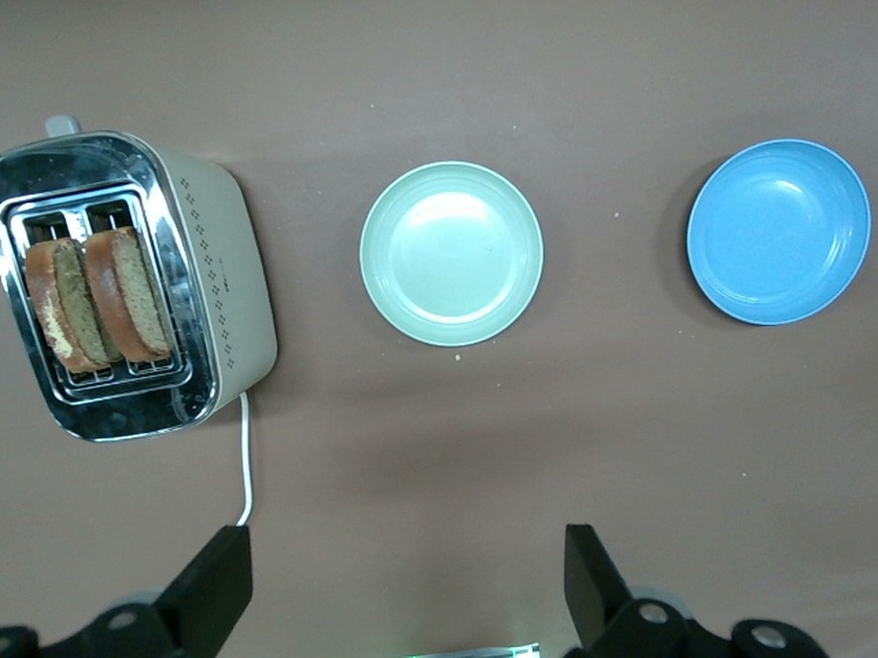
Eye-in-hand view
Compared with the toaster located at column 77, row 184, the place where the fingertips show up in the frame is lower.
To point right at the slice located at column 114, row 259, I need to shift 9.0 in to the left and 3.8 in up.
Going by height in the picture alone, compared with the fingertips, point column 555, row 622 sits lower.
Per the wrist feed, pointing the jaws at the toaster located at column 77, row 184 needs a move up.
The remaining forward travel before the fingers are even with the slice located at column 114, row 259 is 8.9 in.
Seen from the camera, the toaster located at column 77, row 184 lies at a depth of 16.2 in.
